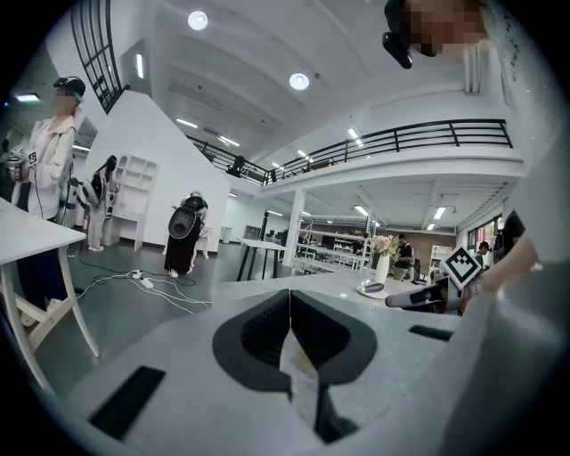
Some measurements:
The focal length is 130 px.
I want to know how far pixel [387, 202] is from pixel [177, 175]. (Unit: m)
about 5.97 metres
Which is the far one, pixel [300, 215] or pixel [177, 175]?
pixel [300, 215]
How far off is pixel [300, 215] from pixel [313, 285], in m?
about 3.28 metres
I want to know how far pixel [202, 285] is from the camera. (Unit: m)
about 1.58 metres
